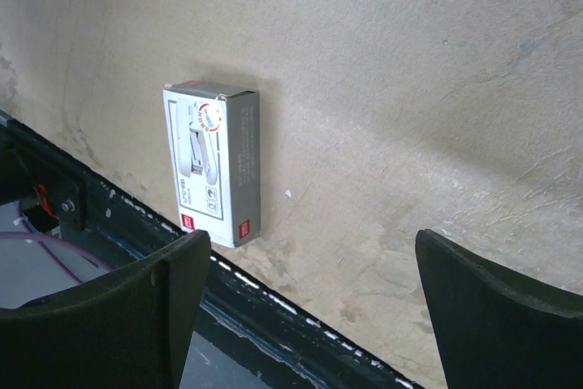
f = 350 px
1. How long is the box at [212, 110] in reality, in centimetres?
~11.2 centimetres
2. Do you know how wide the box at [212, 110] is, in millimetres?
~61 millimetres
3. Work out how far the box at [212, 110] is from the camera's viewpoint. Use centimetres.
~21.5 centimetres
